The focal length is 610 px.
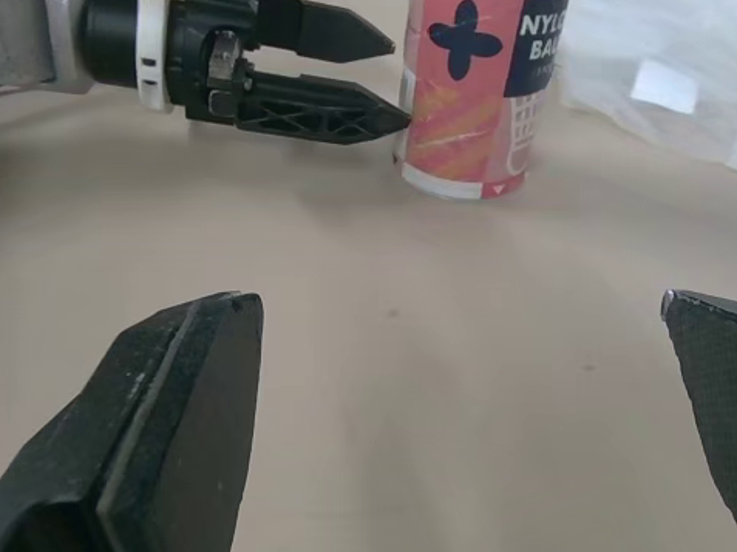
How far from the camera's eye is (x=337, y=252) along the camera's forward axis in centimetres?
24.2

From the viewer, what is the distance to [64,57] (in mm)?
257

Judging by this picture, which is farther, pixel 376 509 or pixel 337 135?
pixel 337 135

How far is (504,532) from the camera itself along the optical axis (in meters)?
0.152

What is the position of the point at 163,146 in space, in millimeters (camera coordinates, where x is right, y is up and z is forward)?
(-100, 64, 301)

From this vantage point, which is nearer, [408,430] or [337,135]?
[408,430]

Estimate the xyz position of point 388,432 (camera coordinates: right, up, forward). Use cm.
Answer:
(0.6, -4.5, 17.6)

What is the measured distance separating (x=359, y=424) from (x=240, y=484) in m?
0.095

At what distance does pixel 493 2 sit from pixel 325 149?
4.52 inches

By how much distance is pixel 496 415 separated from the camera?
182mm

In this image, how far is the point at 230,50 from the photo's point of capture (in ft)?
0.834

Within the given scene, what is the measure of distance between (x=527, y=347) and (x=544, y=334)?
0.010 m

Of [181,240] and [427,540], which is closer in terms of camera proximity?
[427,540]

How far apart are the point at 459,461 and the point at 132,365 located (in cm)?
11.9

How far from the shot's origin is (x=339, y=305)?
8.56 inches

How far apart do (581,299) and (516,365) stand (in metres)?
0.048

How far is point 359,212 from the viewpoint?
10.45 inches

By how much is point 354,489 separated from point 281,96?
0.162 meters

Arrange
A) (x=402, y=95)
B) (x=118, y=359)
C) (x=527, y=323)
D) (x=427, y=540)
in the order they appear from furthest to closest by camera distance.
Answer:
(x=402, y=95) > (x=527, y=323) > (x=427, y=540) > (x=118, y=359)

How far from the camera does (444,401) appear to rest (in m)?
0.186

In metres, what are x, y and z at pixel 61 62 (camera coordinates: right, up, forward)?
(-0.129, 0.090, 0.259)

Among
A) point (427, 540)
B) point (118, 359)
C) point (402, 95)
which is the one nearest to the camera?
point (118, 359)

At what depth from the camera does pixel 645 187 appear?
0.302m
